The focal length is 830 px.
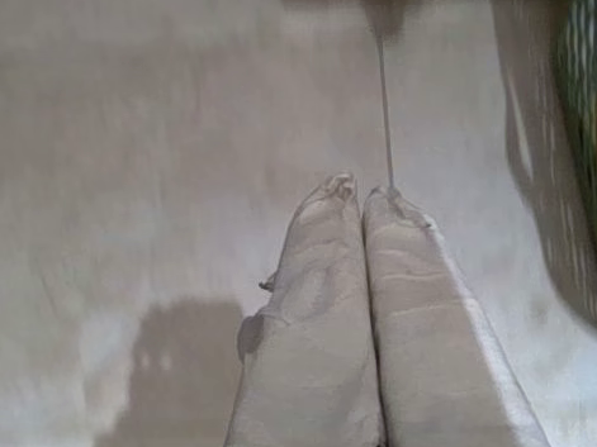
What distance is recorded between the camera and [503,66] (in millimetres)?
789

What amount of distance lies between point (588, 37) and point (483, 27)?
172 millimetres

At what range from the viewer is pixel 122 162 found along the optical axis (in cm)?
77.0

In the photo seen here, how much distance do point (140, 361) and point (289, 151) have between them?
0.773 feet

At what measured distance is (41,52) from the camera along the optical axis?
802 mm

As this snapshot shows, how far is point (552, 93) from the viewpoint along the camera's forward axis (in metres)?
0.775

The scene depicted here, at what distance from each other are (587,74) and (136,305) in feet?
1.388

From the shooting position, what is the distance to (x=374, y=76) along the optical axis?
0.791 meters

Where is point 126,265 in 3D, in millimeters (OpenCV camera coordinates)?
(-157, 38, 737)

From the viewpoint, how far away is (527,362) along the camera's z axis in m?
0.703

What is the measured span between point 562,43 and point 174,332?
0.426 m

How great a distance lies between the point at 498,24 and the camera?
2.643ft

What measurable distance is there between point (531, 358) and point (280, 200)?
262mm

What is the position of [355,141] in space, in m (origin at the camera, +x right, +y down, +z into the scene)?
(0.051, -0.076, 0.770)

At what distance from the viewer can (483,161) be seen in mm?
762

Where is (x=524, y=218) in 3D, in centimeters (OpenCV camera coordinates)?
(20.2, -0.4, 74.4)

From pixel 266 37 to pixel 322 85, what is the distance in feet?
0.245

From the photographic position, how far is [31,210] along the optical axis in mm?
754
